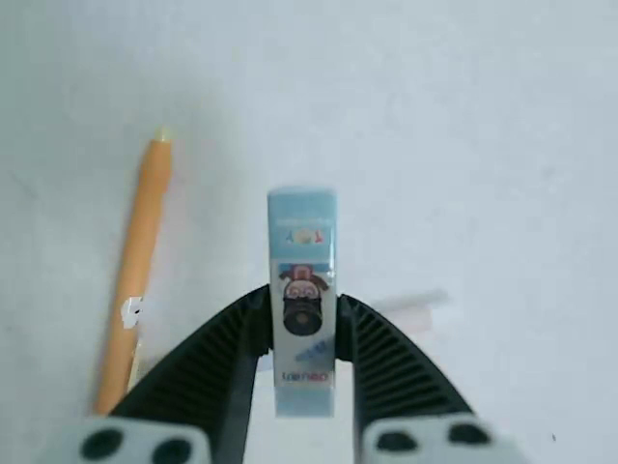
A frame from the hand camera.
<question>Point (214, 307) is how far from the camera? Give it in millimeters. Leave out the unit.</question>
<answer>208</answer>
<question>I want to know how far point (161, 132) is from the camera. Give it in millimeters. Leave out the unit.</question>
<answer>191</answer>
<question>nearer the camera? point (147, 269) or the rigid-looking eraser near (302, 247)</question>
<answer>rigid-looking eraser near (302, 247)</answer>
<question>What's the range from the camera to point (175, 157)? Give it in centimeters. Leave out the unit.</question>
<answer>19.4</answer>
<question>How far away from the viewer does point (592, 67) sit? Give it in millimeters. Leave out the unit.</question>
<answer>207</answer>
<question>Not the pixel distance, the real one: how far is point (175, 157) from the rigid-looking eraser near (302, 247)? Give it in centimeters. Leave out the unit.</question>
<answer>9.8</answer>
